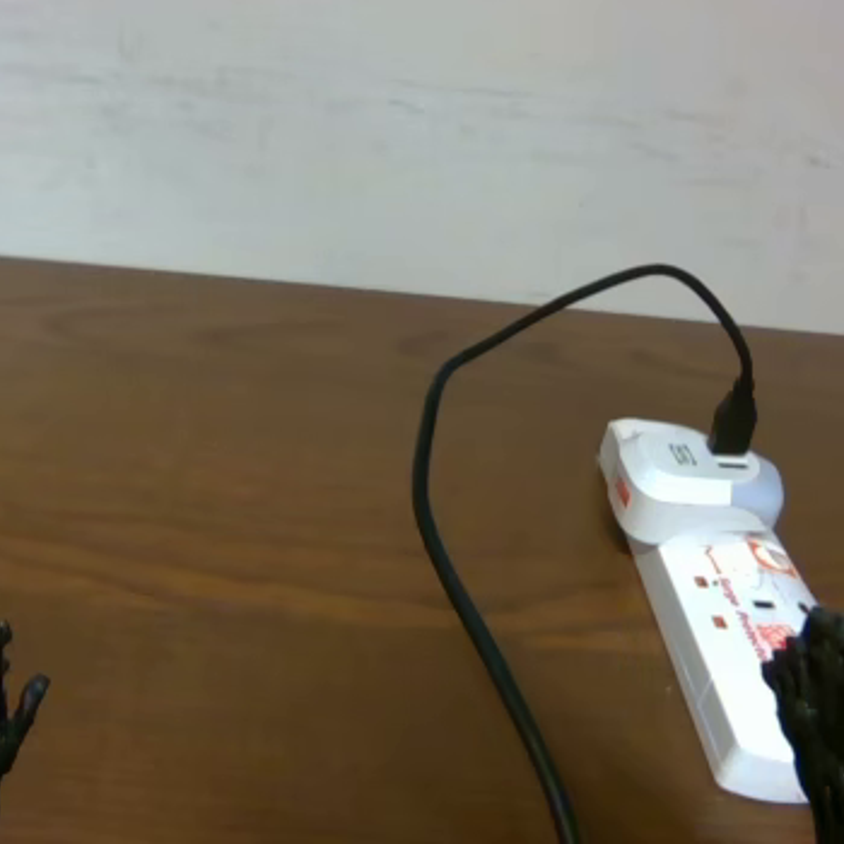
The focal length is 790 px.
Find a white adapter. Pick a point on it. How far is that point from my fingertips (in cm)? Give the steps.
Where the fingertips would meet: pixel (377, 693), depth ≈ 9.5 cm
White adapter: pixel (693, 497), depth ≈ 32.9 cm
Forward = object depth - fingertip depth = 32.9 - 9.5 = 23.4 cm
Right of the fingertips ≈ 13.3 cm
Down from the fingertips ≈ 0.4 cm
Straight-line distance = sqrt(forward^2 + right^2 + down^2) = sqrt(23.4^2 + 13.3^2 + 0.4^2) = 26.9 cm
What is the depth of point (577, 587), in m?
0.348
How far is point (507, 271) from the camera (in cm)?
59.4
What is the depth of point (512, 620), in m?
0.328
